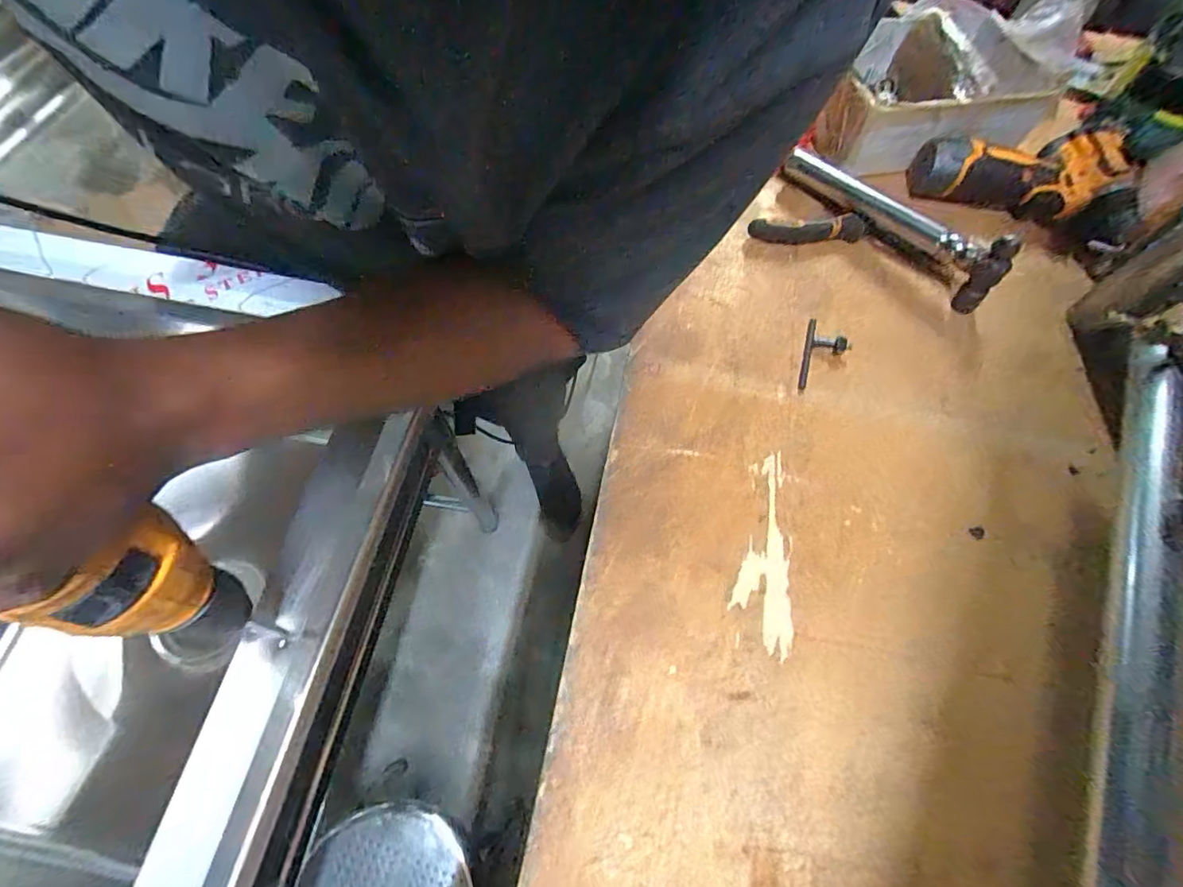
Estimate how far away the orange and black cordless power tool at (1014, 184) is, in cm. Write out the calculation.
Opposite edges: (908, 195), (1135, 181)
Actual size across the view: about 23.9 cm
Size in the image = sqrt((1135 - 908)^2 + (195 - 181)^2) = 227 px
Focal length: about 520 px
Distance = focal length * actual size / size in the image = 520 * 23.9 / 227 = 54.7 cm
